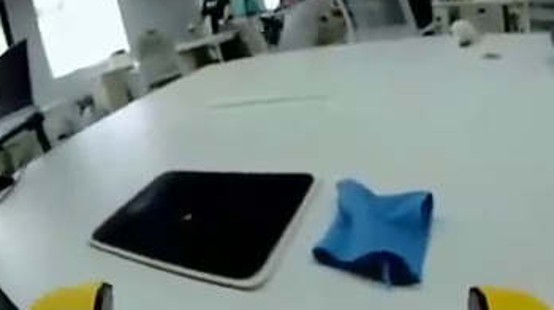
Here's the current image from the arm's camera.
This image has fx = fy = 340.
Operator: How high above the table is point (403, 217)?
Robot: 1.9 cm
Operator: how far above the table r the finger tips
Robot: 8.6 cm
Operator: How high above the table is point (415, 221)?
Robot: 1.7 cm
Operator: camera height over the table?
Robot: 18.7 cm
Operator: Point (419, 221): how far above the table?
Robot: 1.6 cm
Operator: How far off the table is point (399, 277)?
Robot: 0.0 cm
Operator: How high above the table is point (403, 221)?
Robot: 1.7 cm
